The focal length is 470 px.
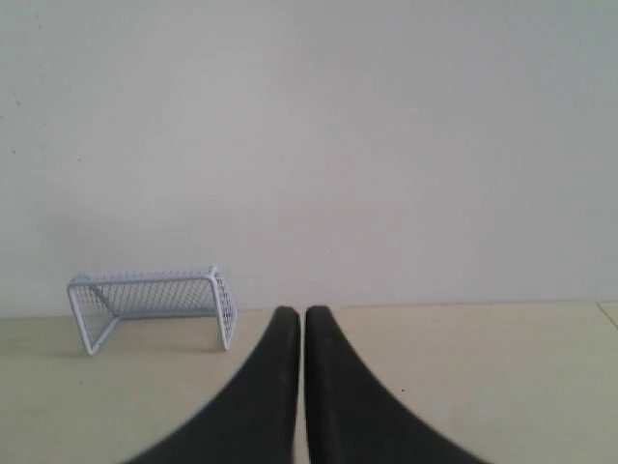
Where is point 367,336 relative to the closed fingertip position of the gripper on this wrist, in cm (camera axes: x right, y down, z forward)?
(8.5, 14.4, 55.2)

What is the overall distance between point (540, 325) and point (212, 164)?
50.3cm

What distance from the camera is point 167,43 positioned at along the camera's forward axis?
0.576m

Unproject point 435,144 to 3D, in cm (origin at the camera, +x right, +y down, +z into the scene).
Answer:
(16.4, -8.6, 61.3)

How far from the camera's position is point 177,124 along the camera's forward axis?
24.41 inches

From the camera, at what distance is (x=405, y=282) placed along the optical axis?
711 mm

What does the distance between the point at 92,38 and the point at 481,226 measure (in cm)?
55.6

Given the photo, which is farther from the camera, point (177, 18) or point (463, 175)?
point (463, 175)

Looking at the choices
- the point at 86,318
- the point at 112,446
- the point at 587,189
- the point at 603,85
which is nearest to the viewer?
the point at 112,446

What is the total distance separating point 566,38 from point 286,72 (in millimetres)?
325

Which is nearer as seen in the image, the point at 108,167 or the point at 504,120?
the point at 504,120

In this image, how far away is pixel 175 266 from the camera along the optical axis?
721 mm

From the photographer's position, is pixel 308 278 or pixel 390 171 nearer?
pixel 390 171

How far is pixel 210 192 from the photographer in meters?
0.661

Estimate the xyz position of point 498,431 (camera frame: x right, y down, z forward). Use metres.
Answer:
(0.205, 0.235, 0.514)

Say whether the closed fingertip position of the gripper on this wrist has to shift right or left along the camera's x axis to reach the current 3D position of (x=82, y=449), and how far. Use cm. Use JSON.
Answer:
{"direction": "left", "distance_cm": 24.9}

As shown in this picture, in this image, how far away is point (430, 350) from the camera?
2.091 ft

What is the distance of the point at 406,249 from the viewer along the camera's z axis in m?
0.685

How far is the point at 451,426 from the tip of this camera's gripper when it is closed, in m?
0.479

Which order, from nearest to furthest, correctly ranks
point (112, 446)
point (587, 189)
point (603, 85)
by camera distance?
point (112, 446) < point (603, 85) < point (587, 189)

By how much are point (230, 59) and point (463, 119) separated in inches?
11.68

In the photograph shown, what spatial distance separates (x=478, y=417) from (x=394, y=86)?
15.48 inches

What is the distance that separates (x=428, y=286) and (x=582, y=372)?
217mm

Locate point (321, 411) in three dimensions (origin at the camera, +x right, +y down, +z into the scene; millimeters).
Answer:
(2, 30, 73)

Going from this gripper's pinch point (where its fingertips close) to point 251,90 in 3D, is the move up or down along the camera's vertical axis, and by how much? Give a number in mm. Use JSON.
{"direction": "up", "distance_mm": 183}

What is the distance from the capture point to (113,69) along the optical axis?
0.593 metres

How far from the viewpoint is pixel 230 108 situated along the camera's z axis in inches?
23.90
